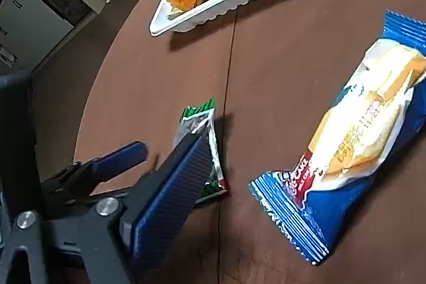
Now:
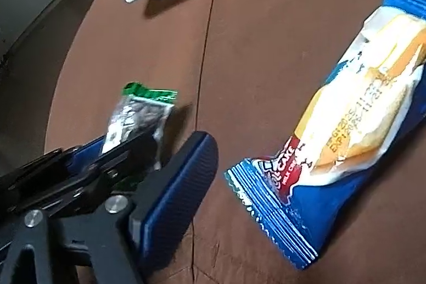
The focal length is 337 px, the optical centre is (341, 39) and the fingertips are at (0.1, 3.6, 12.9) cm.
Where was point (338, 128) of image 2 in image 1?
[343, 142]
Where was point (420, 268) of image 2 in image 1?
[417, 263]
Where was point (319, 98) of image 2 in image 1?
[328, 117]
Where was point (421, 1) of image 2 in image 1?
[413, 33]
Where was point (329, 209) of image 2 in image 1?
[338, 210]
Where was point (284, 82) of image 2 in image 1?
[299, 107]
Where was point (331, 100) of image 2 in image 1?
[337, 119]
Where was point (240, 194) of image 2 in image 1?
[262, 202]
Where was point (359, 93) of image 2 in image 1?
[361, 112]
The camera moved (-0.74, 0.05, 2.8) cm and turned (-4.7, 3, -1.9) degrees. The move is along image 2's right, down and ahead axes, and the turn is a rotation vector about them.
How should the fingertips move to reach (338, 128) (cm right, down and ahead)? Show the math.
Same point in image 1: (343, 142)
Lens distortion: too large to triangulate
Depth by eye ≈ 13.0 cm
Right of the camera = (x - centre x) × depth / focal length = (338 - 341) × 13.0 / 337 = -0.1 cm
Down from the camera = (y - centre y) × depth / focal length = (128 - 39) × 13.0 / 337 = 3.4 cm
Offset = (right, down, depth) - fingertips = (-0.1, 3.4, 13.0) - (0.1, 3.6, 12.9) = (-0.2, -0.2, 0.1) cm
Would closing now pinch that exact spot? yes
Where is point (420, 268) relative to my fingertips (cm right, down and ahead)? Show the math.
Same point in image 1: (417, 263)
Lens distortion: large, but it mostly cancels out here
Corrected for the turn = (417, 263) rotated by (4.7, -3, 1.9) degrees = (389, 225)
Disparity in y = 225 - 268 = -43 px
Pixels from centre = 225 - 39 = 186 px
Depth = (focal length × move down - pixels from centre × move ahead) / disparity = (337 × 0.05 - 186 × 2.8) / (-43) = (16.85 - 520.8) / (-43) = -503.95 / (-43) = 11.7 cm
Right of the camera ≈ 3.4 cm
Down from the camera ≈ 9.8 cm
Offset = (right, down, depth) - fingertips = (3.4, 9.8, 11.7) - (0.1, 3.6, 12.9) = (3.3, 6.2, -1.2) cm
Would closing now pinch that exact spot? no
